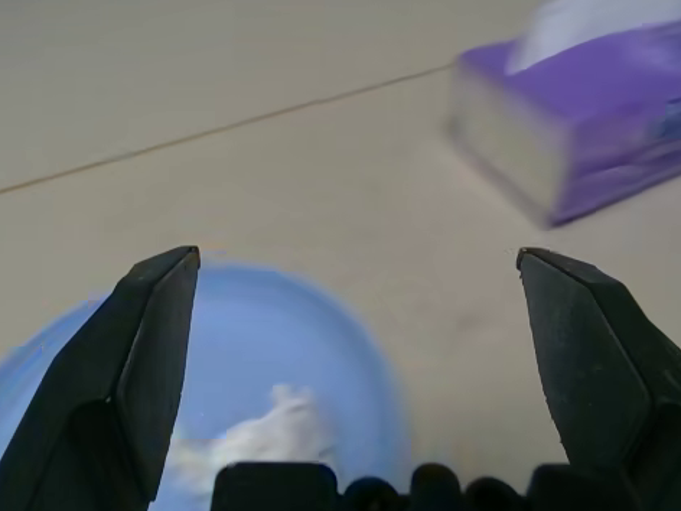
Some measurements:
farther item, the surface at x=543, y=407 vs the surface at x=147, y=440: the surface at x=543, y=407
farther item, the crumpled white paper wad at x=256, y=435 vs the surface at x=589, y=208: the surface at x=589, y=208
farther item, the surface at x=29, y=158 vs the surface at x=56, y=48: the surface at x=56, y=48
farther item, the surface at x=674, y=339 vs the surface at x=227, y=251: the surface at x=227, y=251
